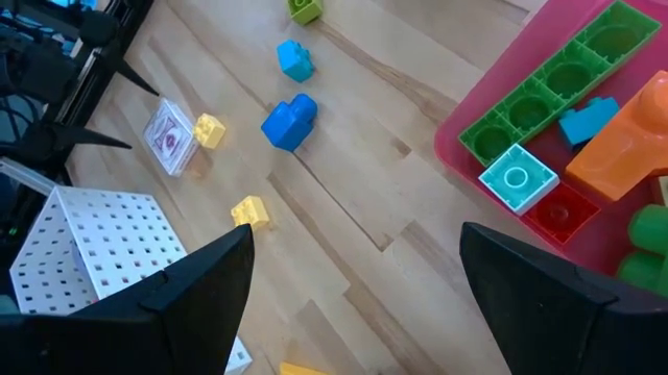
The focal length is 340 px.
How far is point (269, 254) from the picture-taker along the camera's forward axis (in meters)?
0.375

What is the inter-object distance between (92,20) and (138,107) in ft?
0.608

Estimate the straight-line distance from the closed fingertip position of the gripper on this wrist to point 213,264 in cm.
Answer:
5.0

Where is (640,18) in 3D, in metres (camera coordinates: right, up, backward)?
(0.189, 0.103, -0.207)

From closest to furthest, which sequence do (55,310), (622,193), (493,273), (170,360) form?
(170,360) < (493,273) < (622,193) < (55,310)

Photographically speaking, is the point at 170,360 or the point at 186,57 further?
the point at 186,57

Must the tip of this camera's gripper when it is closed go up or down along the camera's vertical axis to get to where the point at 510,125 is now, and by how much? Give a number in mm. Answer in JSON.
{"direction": "up", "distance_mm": 61}

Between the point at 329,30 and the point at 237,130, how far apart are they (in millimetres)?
162

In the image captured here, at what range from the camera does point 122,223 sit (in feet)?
1.345

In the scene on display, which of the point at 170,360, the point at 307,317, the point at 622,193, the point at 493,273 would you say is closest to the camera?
the point at 170,360

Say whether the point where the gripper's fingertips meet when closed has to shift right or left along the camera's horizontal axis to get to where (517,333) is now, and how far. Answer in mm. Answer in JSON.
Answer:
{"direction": "right", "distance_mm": 33}

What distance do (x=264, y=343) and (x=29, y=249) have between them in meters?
0.322

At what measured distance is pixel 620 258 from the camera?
8.78 inches

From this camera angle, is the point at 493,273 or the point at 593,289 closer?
the point at 593,289

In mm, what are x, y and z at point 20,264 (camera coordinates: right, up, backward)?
(-392, -99, -422)

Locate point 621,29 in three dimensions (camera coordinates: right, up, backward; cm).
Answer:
(18.5, 10.0, -21.5)

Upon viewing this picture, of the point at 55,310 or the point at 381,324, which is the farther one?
the point at 55,310

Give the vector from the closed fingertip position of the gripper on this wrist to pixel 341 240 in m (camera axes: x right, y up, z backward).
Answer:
(-0.001, -0.035, -0.224)

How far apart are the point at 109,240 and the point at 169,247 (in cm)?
7.0

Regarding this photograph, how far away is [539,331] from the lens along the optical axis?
0.072 metres

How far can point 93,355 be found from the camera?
4.3 centimetres

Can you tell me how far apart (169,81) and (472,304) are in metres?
0.501

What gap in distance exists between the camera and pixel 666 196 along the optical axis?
20.1 cm

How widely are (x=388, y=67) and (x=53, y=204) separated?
0.414 m

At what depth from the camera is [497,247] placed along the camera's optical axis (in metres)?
0.086

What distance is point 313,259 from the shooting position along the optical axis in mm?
346

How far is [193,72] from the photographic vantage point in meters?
0.484
